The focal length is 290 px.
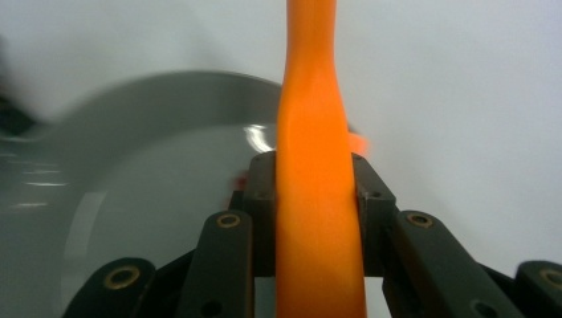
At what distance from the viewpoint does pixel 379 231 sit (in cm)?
7.7

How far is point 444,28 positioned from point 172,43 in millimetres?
193

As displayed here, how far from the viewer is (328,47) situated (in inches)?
3.88

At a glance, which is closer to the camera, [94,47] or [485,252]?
[485,252]

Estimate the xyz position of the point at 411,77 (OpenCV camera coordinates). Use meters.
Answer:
(0.084, -0.052, 0.183)

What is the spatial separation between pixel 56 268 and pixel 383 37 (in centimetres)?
24.0

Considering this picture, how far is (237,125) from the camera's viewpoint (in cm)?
17.8

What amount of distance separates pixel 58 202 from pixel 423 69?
0.232m

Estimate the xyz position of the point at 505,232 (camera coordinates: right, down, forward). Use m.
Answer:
(0.111, 0.037, 0.142)

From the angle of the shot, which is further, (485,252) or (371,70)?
(371,70)

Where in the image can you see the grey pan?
(151, 172)

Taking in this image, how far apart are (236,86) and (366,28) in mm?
104

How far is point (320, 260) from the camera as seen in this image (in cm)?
7.3

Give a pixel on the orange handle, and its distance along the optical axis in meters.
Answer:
(318, 219), 0.078 meters

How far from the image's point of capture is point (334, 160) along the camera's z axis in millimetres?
86

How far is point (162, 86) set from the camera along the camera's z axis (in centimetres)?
15.4

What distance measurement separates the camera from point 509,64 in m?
0.183

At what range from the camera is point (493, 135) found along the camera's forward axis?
0.535 feet

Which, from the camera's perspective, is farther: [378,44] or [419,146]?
[378,44]
